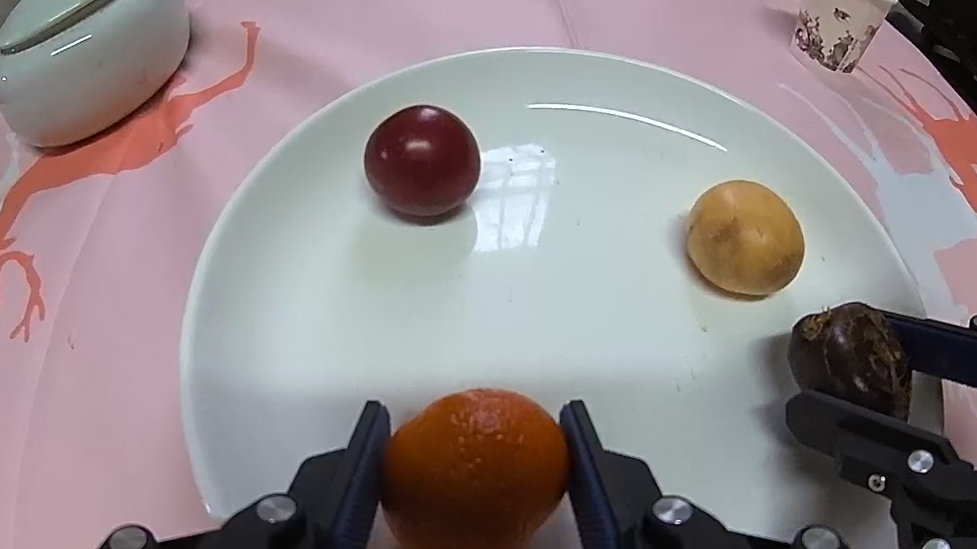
**Question:** Which side of the white lidded ceramic jar @ 90,48 is the inner side, facing the glossy dark red plum @ 421,159, in the image, left or right? Format: JSON
**Answer:** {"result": "right"}

**Question:** With two side-by-side cameras at this spot, which would have the smaller pixel offset between views: the round orange citrus fruit @ 474,476 or the white lidded ceramic jar @ 90,48? Format: JSON
**Answer:** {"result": "the white lidded ceramic jar"}

**Question:** A tool is carried from the white lidded ceramic jar @ 90,48 straight over to the round orange citrus fruit @ 474,476. Does it head left or right in the picture? Format: JSON
**Answer:** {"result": "right"}

**Question:** If the image is read out row by row starting from the top, is the glossy dark red plum @ 421,159 reached before the white lidded ceramic jar @ 90,48? Format: JSON
**Answer:** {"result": "no"}

**Question:** Would `dist(the round orange citrus fruit @ 474,476) > dist(the glossy dark red plum @ 421,159)` evaluate to true, with dist measured from the camera? Format: JSON
**Answer:** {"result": "no"}

